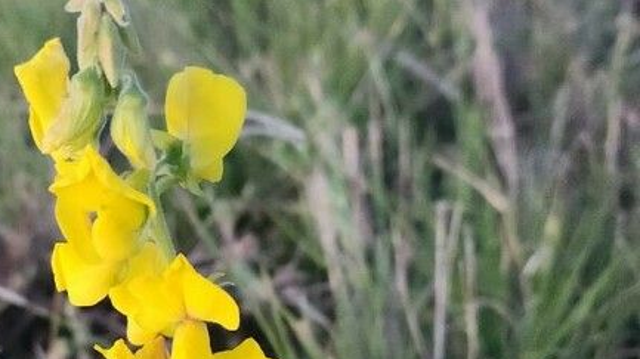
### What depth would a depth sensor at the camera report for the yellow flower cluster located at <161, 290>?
The yellow flower cluster located at <161, 290> sits about 0.392 m away.

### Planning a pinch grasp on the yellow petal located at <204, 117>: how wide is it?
Close to 0.018 m.

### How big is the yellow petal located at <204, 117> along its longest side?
Probably 0.026 m.

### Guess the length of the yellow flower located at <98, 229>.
0.032 m.

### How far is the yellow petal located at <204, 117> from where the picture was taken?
It's 0.417 m away.

